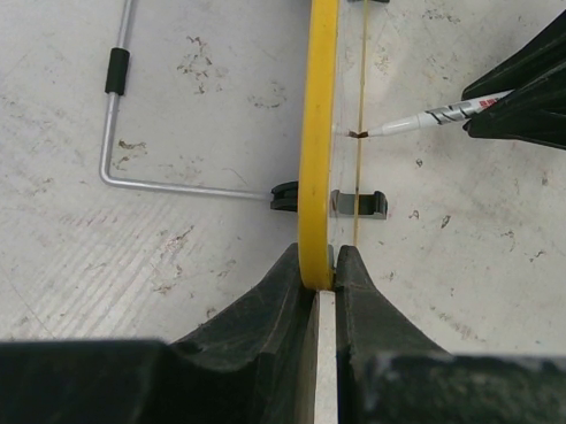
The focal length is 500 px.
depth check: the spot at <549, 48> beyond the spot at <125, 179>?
no
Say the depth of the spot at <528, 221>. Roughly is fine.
around 14 inches
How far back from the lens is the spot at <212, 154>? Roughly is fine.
around 12 inches
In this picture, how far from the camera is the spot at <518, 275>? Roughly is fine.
around 13 inches
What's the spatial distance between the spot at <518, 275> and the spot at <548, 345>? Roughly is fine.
around 2 inches
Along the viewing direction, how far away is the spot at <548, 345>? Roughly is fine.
around 13 inches
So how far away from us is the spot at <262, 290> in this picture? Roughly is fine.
around 4 inches
